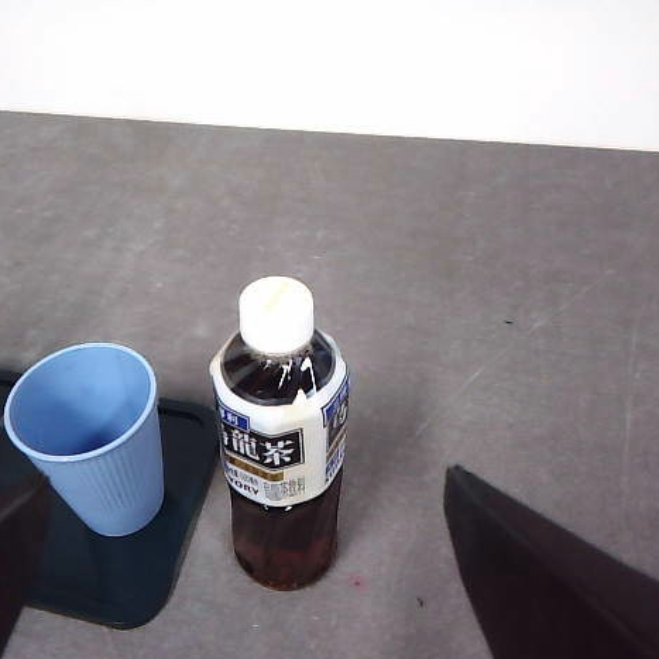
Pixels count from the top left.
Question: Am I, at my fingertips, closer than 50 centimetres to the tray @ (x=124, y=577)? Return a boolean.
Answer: true

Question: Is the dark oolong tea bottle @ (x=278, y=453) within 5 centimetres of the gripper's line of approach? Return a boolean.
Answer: false

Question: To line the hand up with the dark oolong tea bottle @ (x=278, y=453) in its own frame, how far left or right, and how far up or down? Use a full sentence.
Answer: To line the gripper up with the dark oolong tea bottle @ (x=278, y=453) in its own frame, it should move 0.013 metres right and 0.076 metres down.

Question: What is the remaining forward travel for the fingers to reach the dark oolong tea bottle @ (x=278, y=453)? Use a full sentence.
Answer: For the fingertips to be even with the dark oolong tea bottle @ (x=278, y=453), the arm must advance 0.137 metres.

